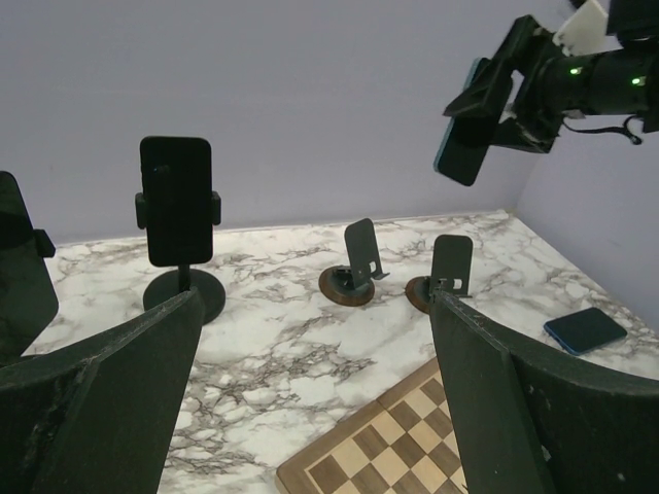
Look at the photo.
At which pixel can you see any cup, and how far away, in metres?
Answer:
I don't see any cup in this image.
Tell me the distance between the camera and the point at 360,471. (Unit: metres) Reply in plain English.
Answer:
About 0.412 metres from the camera.
Give me the depth of the dark phone at 176,201. (Unit: metres) Reply in plain English.
Answer:
Looks like 0.435 metres.
How far into the scene is the blue phone at 585,329, counting from the camera? (Unit: metres) Reply in plain English.
Answer:
0.684 metres, roughly.
How far would I have to move to get from the tall stand at 212,295 to the point at 316,317 in a straight line? (Unit: metres) Reply in plain English.
Answer:
Roughly 0.155 metres in a straight line.
